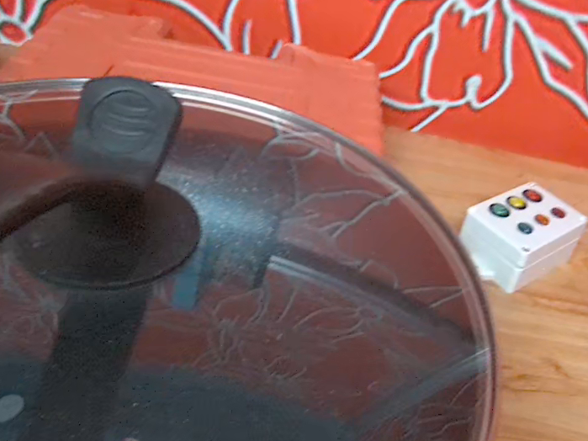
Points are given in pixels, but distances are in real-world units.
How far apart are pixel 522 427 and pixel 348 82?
11.71 inches

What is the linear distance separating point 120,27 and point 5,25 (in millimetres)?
175

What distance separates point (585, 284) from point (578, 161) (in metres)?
0.21

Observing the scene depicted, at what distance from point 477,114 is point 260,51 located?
0.22 meters

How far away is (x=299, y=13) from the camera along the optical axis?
54.9 centimetres

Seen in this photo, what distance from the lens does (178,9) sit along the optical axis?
0.57 m

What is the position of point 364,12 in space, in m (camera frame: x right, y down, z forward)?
(0.070, -0.178, 0.536)

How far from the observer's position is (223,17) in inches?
22.28

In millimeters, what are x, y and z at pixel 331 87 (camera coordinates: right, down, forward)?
(34, -99, 472)

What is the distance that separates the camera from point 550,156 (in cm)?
56.8

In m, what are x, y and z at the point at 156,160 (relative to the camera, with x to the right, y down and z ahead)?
(-0.046, -0.019, 0.212)

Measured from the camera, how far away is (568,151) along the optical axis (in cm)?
56.3

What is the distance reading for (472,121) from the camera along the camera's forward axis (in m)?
0.57

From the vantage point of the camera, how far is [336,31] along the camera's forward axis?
54.9 cm

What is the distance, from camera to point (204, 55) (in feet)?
1.59

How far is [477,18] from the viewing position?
51.7cm
